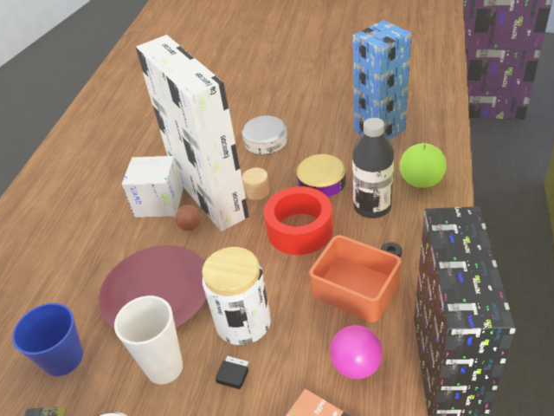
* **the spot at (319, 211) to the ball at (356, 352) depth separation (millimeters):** 232
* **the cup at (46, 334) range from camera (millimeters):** 831
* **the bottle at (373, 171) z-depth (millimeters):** 897
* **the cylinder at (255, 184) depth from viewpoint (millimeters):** 1002
